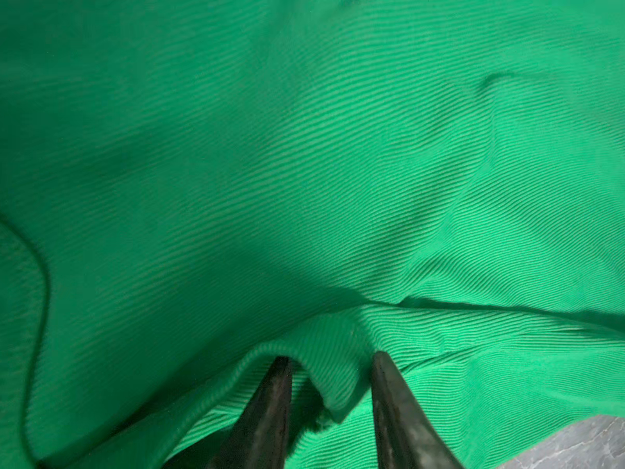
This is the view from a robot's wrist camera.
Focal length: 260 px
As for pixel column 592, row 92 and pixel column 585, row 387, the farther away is pixel column 585, row 387.
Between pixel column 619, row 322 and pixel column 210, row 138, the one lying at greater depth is pixel column 619, row 322.
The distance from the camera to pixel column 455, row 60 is 9.0 cm.
